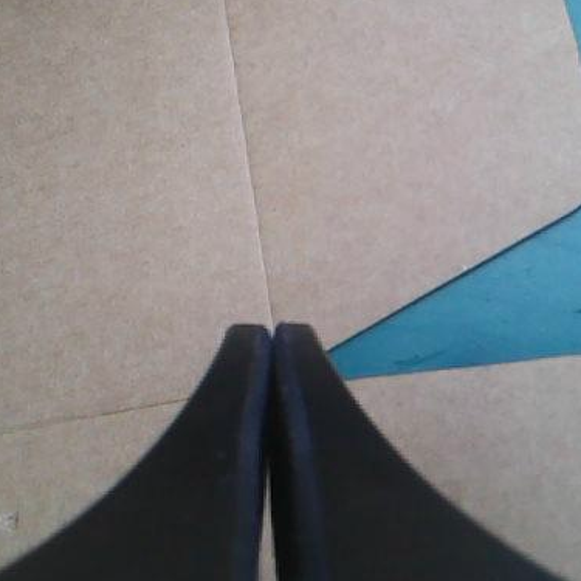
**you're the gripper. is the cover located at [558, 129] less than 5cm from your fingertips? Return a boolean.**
false

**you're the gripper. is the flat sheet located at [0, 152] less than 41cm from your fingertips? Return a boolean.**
true

